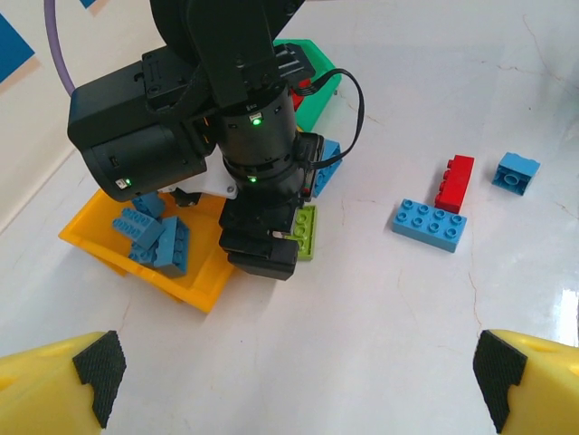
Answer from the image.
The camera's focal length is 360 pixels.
> Please find the distance between the red lego at (455, 180) and the gripper's fingertips. (Unit: cm) Return JSON.
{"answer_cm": 31.3}
> Determine how far the end effector tips are from the small blue brick at (139, 227). (Unit: cm) Return JSON.
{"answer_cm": 34.3}
> My fingers vs the blue lego at (431, 226): how far apart, left to right, in cm? Return JSON. Positive means right.
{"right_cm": 13.2}
> Measured only along the gripper's pointing direction, how far away from the fingertips is the blue lego at (431, 226), in cm? Return JSON.
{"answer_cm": 23.6}
